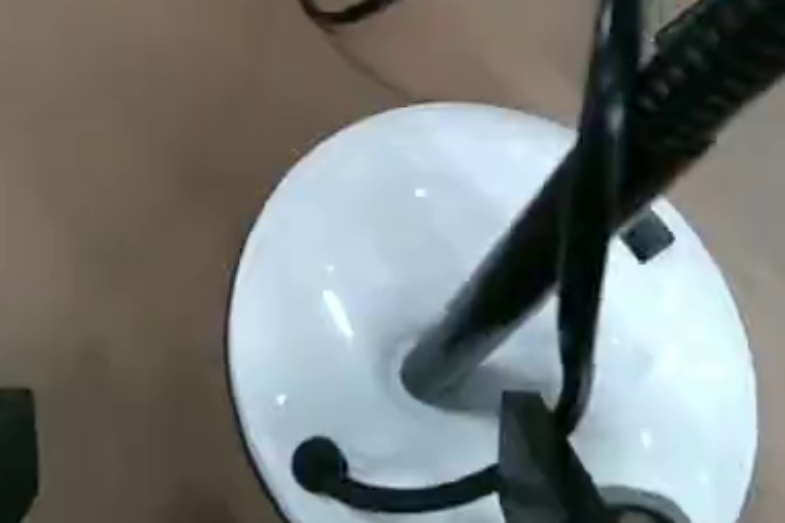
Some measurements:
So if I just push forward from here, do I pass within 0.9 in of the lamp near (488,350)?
no
